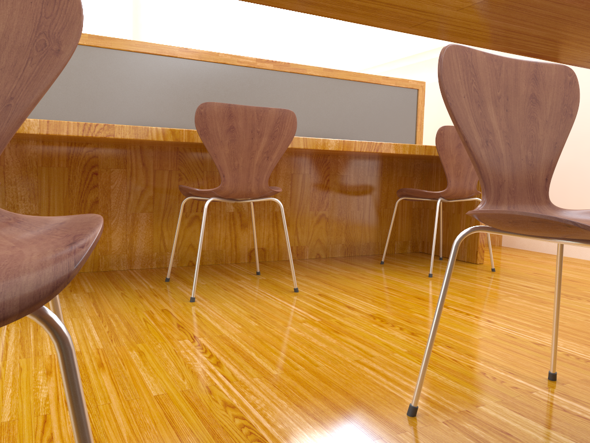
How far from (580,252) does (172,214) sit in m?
2.34

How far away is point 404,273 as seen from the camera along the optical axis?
2395 millimetres

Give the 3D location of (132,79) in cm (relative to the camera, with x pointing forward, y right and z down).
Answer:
(228, -73, -63)

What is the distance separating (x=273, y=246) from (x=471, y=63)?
1802 mm

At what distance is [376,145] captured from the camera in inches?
91.9

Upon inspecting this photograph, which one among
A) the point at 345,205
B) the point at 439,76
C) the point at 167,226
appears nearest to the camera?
the point at 439,76

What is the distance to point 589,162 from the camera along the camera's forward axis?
9.67ft

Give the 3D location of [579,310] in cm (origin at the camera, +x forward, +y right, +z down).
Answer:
(180, 100, 31)

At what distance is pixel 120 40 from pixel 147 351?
1531 mm

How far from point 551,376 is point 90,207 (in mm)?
1852

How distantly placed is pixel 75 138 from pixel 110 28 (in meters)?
8.09

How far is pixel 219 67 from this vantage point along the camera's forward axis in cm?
247

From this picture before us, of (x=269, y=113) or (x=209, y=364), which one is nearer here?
(x=209, y=364)

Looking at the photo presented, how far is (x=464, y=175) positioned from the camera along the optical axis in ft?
7.85

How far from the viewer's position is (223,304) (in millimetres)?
1746

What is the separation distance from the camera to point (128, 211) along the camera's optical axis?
2.29 metres

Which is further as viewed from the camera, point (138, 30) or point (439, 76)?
point (138, 30)

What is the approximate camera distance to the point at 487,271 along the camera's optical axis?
2496 millimetres

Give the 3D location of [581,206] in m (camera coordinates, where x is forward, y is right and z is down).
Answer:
(2.99, 1.68, -0.09)

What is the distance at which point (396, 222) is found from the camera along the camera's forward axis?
300cm

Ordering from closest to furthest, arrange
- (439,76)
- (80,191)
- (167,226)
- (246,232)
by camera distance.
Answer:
(439,76) < (80,191) < (167,226) < (246,232)

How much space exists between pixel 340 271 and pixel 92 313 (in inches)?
46.3

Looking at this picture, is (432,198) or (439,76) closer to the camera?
(439,76)
